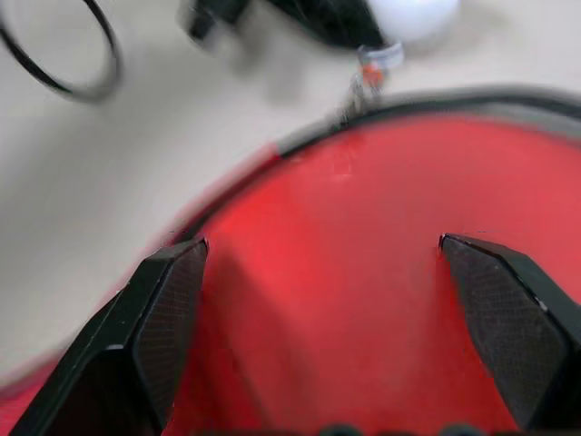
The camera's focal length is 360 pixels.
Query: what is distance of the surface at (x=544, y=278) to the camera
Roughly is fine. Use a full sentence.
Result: From the look of it, the surface at (x=544, y=278) is 70 mm from the camera.
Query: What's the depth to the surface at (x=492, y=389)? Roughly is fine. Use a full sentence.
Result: The estimated depth of the surface at (x=492, y=389) from the camera is 82 mm.
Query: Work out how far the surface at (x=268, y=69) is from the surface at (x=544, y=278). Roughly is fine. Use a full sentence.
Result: In the real scene, the surface at (x=268, y=69) and the surface at (x=544, y=278) are separated by 156 mm, point to point.
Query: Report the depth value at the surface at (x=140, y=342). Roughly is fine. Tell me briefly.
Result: The depth of the surface at (x=140, y=342) is 61 mm.
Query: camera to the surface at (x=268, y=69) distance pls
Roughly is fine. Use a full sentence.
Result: The surface at (x=268, y=69) appears at a camera distance of 184 mm.
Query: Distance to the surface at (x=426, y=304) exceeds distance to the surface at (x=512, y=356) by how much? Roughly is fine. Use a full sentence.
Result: The difference in camera distance, the surface at (x=426, y=304) minus the surface at (x=512, y=356), is 24 mm.
